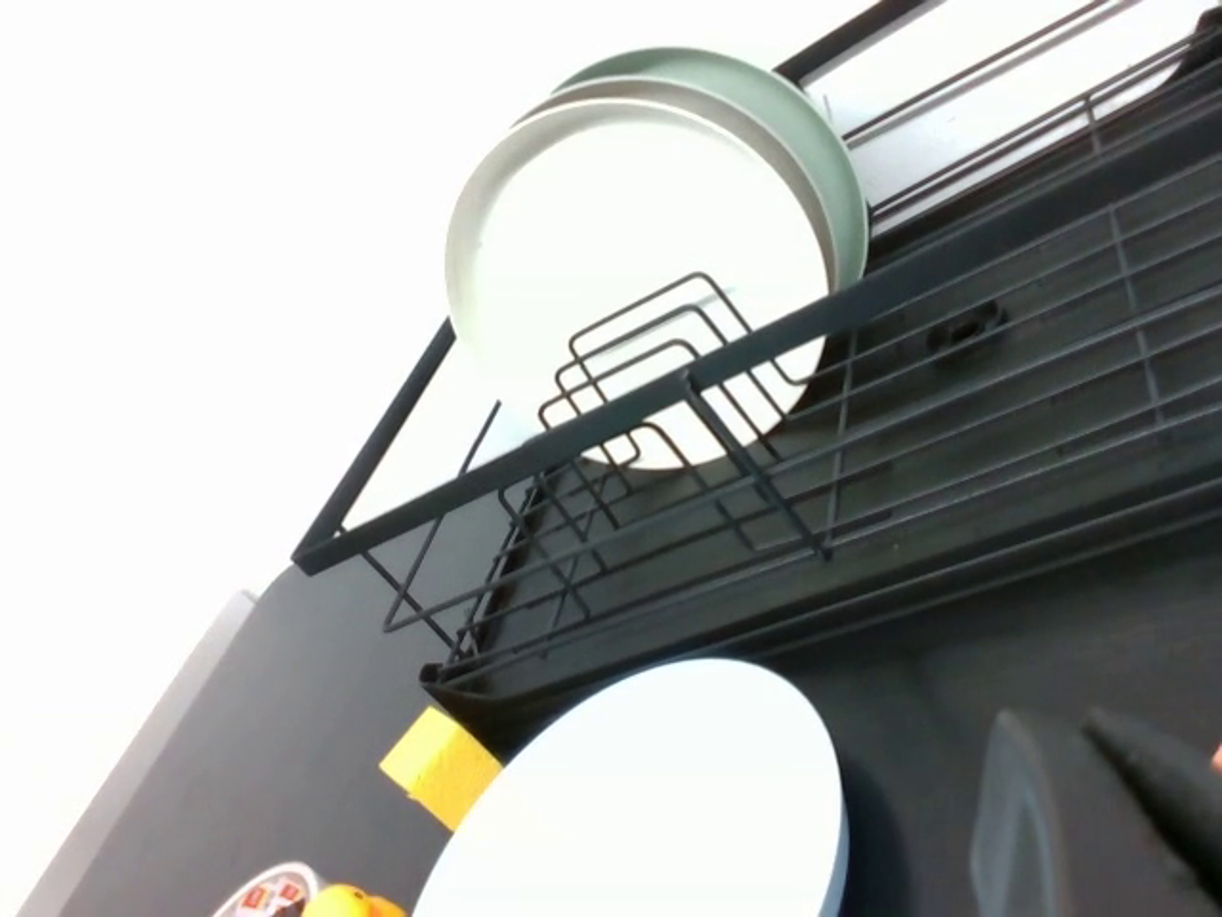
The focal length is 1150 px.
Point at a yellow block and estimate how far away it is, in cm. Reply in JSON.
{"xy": [440, 763], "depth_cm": 52.0}
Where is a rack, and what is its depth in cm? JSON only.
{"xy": [1007, 415], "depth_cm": 47.3}
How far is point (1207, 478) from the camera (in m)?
0.40
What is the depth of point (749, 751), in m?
0.44
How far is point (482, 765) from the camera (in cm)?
53.0
